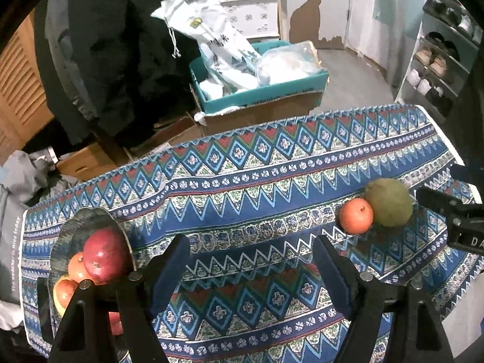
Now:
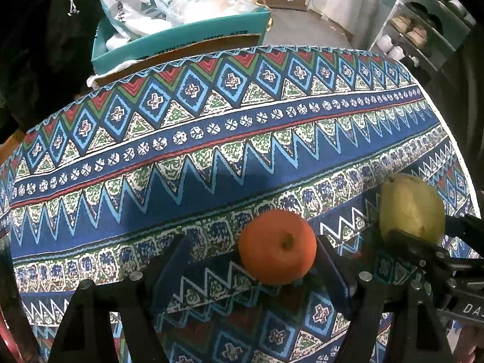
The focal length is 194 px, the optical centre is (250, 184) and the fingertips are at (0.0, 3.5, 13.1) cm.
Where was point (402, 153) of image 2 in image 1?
[418, 173]
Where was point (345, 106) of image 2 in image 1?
[382, 148]
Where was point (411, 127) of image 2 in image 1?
[426, 155]
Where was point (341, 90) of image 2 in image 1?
[380, 138]
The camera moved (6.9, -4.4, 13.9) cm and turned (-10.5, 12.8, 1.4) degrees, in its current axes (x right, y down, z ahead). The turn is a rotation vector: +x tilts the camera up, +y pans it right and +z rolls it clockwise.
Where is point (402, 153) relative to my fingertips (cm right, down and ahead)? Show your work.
In image 1: (418, 173)
Lens distortion: too large to triangulate
Depth by eye ~ 17.6 cm
Right of the camera ~ 18.1 cm
Down from the camera ~ -3.7 cm
From the fingertips = (right, down, depth) - fingertips = (18.1, -3.7, 17.6) - (0.0, 3.5, 13.1) = (18.1, -7.2, 4.5) cm
Between the fingers? no
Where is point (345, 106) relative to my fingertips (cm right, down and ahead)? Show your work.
In image 1: (382, 148)
Lens distortion: too large to triangulate
Depth by eye ~ 18.0 cm
Right of the camera ~ 10.3 cm
Down from the camera ~ -8.4 cm
From the fingertips = (right, down, depth) - fingertips = (10.3, -8.4, 18.0) - (0.0, 3.5, 13.1) = (10.3, -11.9, 4.9) cm
Between the fingers? no
